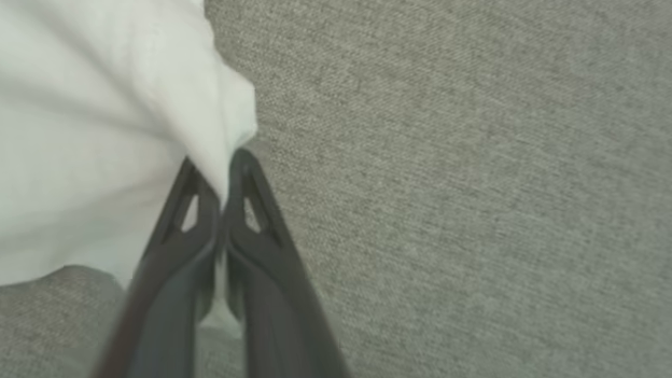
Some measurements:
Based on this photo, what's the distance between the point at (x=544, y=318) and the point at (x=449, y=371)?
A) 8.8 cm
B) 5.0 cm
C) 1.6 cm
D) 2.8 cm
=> D)
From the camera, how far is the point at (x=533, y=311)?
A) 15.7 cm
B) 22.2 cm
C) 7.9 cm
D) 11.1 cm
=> A)
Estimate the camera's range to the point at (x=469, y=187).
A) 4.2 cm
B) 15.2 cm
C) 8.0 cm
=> B)
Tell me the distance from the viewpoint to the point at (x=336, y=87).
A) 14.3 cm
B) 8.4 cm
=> A)
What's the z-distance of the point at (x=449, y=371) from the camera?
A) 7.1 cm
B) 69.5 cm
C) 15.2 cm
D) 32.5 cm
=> C)
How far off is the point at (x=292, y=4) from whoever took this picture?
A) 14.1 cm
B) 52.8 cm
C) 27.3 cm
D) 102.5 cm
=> A)
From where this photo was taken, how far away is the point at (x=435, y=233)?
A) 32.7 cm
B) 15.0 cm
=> B)
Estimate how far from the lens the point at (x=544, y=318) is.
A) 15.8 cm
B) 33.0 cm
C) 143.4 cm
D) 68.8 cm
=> A)
